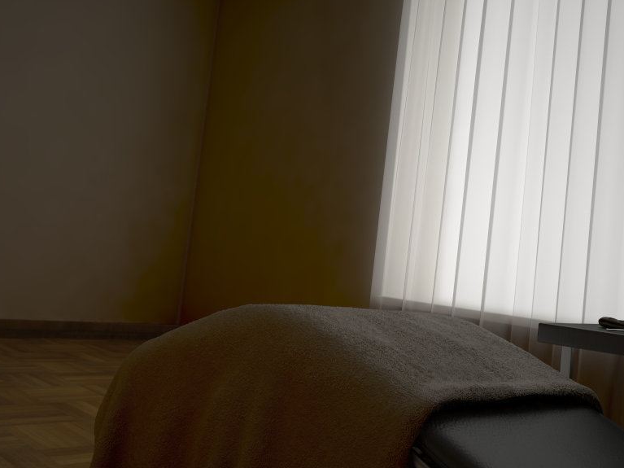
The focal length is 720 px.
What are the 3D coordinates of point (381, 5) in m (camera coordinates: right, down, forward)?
(0.37, -1.21, 3.77)

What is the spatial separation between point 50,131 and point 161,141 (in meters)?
0.75

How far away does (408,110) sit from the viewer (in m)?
3.44

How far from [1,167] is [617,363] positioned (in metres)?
3.17

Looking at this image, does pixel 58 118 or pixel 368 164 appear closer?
pixel 368 164

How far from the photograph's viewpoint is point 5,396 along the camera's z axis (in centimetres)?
255

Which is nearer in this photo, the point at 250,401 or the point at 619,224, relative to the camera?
the point at 250,401

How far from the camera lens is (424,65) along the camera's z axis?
135 inches

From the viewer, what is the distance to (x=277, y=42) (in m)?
4.35

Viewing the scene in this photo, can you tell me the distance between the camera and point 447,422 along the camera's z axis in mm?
1090

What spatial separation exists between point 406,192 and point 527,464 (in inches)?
95.4

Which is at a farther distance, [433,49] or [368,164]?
[368,164]

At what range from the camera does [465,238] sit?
10.3 ft

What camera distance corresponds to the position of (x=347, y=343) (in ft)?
3.89

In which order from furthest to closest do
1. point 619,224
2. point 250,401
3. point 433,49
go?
point 433,49 > point 619,224 > point 250,401

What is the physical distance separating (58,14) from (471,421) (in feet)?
12.2

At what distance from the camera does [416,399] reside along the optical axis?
1.07 meters

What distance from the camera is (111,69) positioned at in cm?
431

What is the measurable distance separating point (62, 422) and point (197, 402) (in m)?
1.15

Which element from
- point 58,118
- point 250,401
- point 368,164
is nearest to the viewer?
point 250,401

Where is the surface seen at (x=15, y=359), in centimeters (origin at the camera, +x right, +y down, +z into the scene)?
(-137, 58, 331)

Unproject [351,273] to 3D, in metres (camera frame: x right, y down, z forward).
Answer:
(0.20, 0.20, 3.72)

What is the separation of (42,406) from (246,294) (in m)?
1.91
